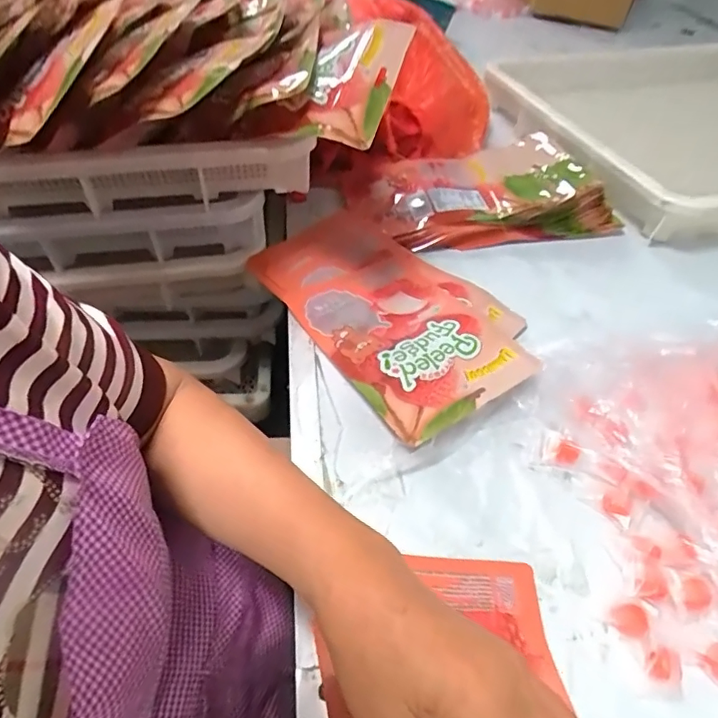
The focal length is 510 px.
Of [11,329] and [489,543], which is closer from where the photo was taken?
[11,329]

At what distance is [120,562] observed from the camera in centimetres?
23.3

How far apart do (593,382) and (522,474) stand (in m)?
0.097

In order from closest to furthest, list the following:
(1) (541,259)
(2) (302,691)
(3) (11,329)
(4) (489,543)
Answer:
(3) (11,329)
(2) (302,691)
(4) (489,543)
(1) (541,259)

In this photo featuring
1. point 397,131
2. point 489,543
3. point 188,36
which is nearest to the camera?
point 489,543

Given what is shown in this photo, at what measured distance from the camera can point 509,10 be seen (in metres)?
1.205

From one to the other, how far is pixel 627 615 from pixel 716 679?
58 millimetres

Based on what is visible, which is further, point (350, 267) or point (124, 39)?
point (350, 267)

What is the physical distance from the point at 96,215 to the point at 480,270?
0.413m

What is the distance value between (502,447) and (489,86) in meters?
0.670

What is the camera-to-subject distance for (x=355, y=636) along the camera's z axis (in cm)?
21.1

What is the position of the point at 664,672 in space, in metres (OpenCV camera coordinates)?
(0.191, 0.196, 0.319)

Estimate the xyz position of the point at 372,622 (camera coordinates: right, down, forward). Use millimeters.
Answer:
(6, 109, 211)

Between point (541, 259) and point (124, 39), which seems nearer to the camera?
point (124, 39)

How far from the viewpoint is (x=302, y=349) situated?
49.3cm

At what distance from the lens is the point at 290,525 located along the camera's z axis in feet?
0.878

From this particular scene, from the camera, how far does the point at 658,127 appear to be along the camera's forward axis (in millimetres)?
880

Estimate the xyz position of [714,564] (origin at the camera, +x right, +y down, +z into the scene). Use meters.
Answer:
(0.247, 0.142, 0.353)

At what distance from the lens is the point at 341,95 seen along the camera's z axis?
0.431 metres

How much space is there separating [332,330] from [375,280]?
97mm

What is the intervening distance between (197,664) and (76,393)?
7.36 inches

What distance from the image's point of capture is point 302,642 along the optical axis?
0.325m

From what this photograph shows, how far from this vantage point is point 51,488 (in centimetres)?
21.8
